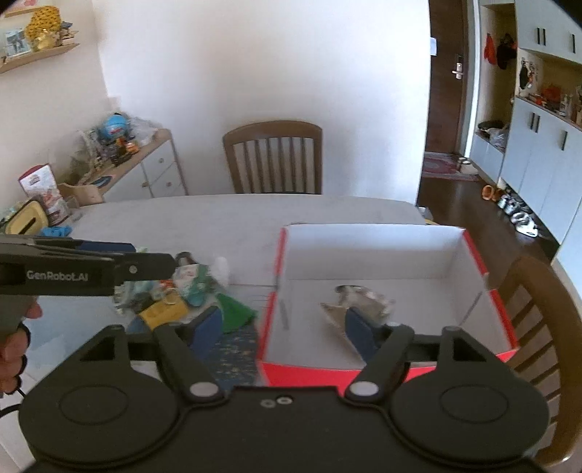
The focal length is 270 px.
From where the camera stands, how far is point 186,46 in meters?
0.954

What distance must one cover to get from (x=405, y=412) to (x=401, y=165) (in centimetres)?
143.0

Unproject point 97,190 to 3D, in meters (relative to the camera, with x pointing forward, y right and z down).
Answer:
(0.788, -0.676, -0.210)

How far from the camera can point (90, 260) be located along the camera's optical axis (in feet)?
0.398

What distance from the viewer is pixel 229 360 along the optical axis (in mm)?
355

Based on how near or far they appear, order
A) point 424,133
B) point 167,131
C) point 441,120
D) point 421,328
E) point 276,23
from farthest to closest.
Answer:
point 441,120 > point 167,131 > point 424,133 > point 276,23 > point 421,328

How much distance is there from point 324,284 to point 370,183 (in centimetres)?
107.5

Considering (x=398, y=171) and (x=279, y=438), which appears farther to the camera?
(x=398, y=171)

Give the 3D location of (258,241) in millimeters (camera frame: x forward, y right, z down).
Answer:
(550, -55, -13)

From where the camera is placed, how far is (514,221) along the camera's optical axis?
1.625 m

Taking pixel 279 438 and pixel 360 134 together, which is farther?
pixel 360 134

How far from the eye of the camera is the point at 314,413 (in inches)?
1.95

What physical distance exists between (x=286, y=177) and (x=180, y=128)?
619 mm

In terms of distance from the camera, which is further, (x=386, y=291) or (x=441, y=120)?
(x=441, y=120)

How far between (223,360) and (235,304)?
101mm

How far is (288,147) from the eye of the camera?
1225mm

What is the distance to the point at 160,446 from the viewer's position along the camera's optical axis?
3.6 centimetres

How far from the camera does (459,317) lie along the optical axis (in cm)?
35.2

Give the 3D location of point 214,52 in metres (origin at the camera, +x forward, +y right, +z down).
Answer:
(0.980, -0.327, -0.905)

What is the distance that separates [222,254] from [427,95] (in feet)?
3.876

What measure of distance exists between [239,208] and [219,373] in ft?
1.352

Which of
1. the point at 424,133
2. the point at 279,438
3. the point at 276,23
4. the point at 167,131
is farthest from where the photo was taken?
the point at 167,131

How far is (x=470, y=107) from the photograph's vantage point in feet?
6.855
